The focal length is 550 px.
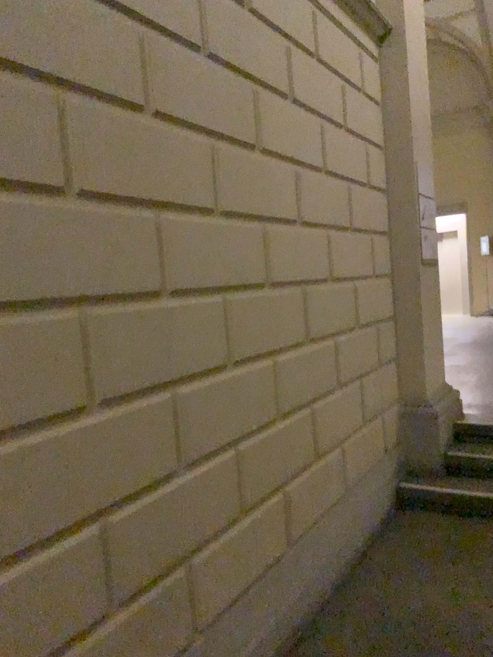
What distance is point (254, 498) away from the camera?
2.12 m

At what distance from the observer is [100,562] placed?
1424mm

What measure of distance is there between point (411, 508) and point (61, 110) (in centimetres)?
312

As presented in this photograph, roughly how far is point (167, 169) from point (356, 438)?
1944 mm

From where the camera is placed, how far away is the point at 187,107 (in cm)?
184

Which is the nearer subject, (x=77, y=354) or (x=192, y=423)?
(x=77, y=354)

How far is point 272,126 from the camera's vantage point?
7.69ft

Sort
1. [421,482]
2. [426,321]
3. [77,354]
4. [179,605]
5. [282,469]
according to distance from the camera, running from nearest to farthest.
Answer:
[77,354]
[179,605]
[282,469]
[421,482]
[426,321]

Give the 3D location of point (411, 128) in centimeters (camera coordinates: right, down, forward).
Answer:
(114, -133, 378)

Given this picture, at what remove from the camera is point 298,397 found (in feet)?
8.06

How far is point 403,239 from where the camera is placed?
12.0ft

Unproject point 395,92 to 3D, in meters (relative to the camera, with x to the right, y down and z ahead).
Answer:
(1.02, -1.55, 3.73)

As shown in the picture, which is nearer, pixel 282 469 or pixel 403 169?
pixel 282 469

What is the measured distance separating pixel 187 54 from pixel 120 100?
1.38ft

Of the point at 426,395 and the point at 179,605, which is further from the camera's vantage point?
the point at 426,395

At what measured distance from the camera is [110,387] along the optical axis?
150 cm

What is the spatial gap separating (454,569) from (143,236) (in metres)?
2.29

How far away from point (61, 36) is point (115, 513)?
124 cm

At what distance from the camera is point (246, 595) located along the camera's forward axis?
2.03m

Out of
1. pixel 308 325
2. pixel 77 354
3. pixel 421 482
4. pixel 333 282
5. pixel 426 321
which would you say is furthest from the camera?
pixel 426 321

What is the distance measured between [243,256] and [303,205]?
24.2 inches

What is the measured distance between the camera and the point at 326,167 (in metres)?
2.83

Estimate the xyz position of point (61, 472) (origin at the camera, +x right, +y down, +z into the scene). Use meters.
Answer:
(-0.44, 0.37, 1.33)
